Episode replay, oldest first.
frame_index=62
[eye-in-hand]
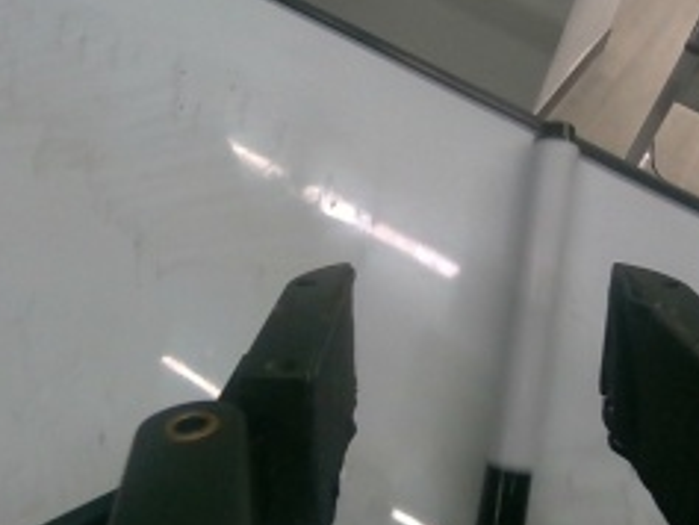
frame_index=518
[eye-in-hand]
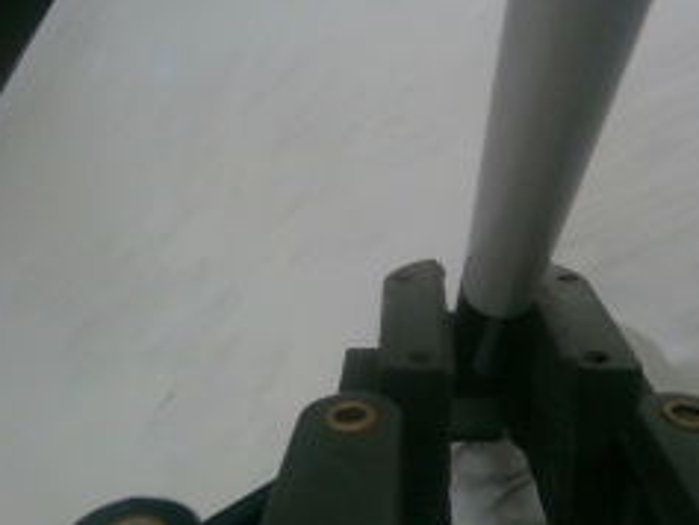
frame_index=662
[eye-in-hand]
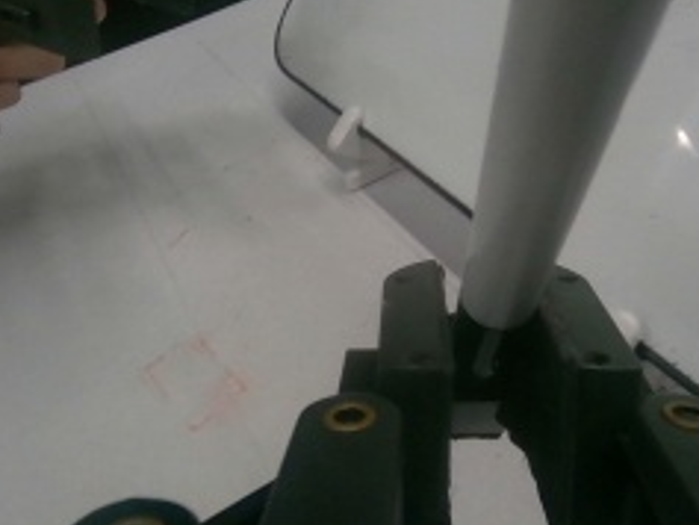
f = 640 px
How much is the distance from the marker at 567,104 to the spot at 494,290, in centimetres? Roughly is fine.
Best guess: 3 centimeters.
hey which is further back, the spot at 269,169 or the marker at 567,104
The spot at 269,169 lies farther out.
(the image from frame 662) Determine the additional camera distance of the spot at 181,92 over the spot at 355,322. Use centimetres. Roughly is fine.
20 centimeters.
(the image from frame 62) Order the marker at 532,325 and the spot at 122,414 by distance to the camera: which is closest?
The marker at 532,325 is closer to the camera.
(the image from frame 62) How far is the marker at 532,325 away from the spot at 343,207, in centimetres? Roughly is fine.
Estimated: 5 centimeters.
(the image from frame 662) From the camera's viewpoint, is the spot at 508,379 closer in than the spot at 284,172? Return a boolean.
true
